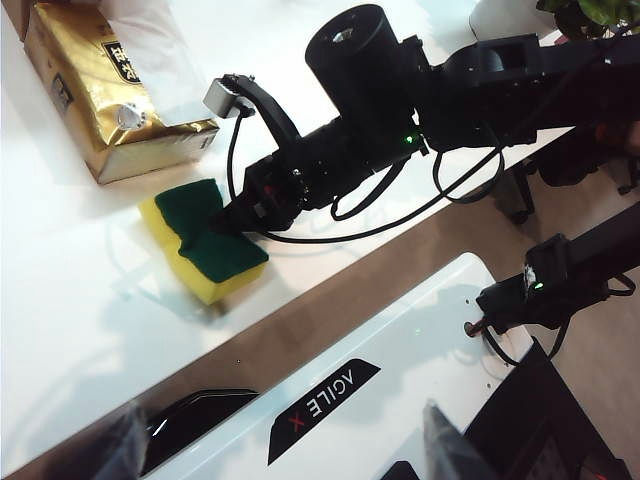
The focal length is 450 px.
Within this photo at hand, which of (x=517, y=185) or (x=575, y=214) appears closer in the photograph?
(x=517, y=185)

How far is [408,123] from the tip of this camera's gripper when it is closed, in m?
0.273

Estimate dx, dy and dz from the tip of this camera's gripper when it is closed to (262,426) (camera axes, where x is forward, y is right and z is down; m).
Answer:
(0.290, -0.047, 0.119)

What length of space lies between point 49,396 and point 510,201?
2059 mm

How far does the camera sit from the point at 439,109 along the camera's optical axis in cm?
31.3

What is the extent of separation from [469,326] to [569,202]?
2135mm

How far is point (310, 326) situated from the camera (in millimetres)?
1250

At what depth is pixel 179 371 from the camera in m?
0.363

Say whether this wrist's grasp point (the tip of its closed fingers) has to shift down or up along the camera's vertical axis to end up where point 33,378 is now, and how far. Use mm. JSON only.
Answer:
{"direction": "down", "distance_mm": 55}

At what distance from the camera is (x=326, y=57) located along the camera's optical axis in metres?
0.294

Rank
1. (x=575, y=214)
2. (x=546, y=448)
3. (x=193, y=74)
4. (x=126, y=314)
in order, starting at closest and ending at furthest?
(x=126, y=314) → (x=193, y=74) → (x=546, y=448) → (x=575, y=214)

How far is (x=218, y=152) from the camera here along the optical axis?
0.461 metres

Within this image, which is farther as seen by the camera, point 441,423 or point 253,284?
point 441,423

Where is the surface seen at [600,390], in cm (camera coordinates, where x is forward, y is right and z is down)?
(191.8, 114.4, 62.8)

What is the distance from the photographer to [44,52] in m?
0.356

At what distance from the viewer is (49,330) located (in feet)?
1.066

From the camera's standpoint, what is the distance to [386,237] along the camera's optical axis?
21.63 inches

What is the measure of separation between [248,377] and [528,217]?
1554 mm

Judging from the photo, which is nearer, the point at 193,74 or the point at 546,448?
the point at 193,74

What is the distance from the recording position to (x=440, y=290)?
568mm

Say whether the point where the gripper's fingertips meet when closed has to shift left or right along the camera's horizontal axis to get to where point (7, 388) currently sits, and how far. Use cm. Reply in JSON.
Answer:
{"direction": "left", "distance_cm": 20.3}

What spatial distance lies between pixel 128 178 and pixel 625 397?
2.312m

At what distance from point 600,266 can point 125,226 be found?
0.447 metres

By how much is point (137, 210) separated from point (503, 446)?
454 mm

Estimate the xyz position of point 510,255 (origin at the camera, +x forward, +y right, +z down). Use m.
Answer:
(1.919, 0.767, 0.060)

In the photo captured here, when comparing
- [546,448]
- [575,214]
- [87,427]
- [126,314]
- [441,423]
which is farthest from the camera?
[575,214]

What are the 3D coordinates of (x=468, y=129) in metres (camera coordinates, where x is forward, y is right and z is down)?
(0.317, 0.097, -0.078)
